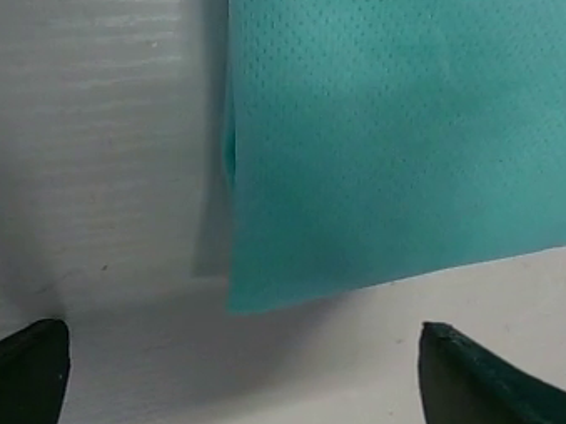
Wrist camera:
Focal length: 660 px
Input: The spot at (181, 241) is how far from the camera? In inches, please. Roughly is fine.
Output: approx. 6 inches
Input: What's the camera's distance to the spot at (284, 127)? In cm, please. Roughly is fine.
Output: approx. 14 centimeters
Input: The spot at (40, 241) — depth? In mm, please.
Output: approx. 135 millimeters
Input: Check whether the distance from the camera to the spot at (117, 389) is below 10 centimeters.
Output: no
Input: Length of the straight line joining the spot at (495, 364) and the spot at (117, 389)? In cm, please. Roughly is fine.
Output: approx. 10 centimeters
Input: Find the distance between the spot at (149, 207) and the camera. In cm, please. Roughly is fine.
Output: approx. 14 centimeters
